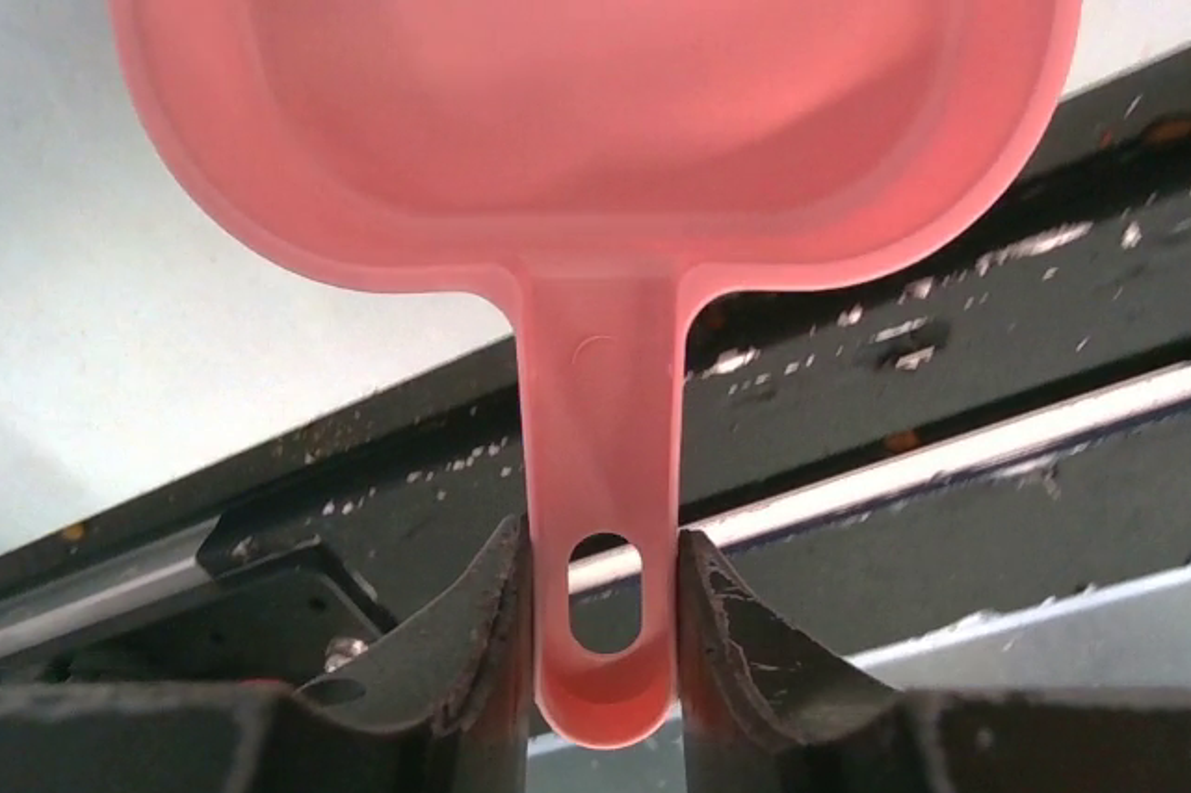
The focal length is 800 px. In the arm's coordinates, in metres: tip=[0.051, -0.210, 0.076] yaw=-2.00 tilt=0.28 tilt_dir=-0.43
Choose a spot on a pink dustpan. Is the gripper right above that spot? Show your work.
Pink dustpan: pixel (584, 158)
Where the gripper would land: (618, 368)
Gap right in the image ≈ -0.005 m
Gap up in the image ≈ 0.061 m
Image right, in the arm's axes = (cos(yaw), sin(yaw)) = (cos(-2.00), sin(-2.00)) = (-0.416, -0.909)
Image up, in the arm's axes = (-sin(yaw), cos(yaw)) = (0.909, -0.416)
Move = gap right × image right + gap up × image up = -0.005 × (-0.416, -0.909) + 0.061 × (0.909, -0.416) = (0.058, -0.021) m
New position = tip + move = (0.051, -0.210) + (0.058, -0.021) = (0.109, -0.231) m
Length of the move = √(0.058² + (-0.021)²) = 0.062 m
Lined up (within 0.02 m)? 0.062 ≥ 0.02, so no
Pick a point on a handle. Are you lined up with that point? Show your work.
Handle: pixel (601, 325)
Where the gripper would land: (618, 368)
Gap right in the image ≈ -0.002 m
Gap up in the image ≈ 0.045 m
Image right, in the arm's axes = (cos(yaw), sin(yaw)) = (cos(-2.00), sin(-2.00)) = (-0.416, -0.909)
Image up, in the arm's axes = (-sin(yaw), cos(yaw)) = (0.909, -0.416)
Move = gap right × image right + gap up × image up = -0.002 × (-0.416, -0.909) + 0.045 × (0.909, -0.416) = (0.042, -0.017) m
New position = tip + move = (0.051, -0.210) + (0.042, -0.017) = (0.093, -0.227) m
Length of the move = √(0.042² + (-0.017)²) = 0.045 m
Lined up (within 0.02 m)? 0.045 ≥ 0.02, so no
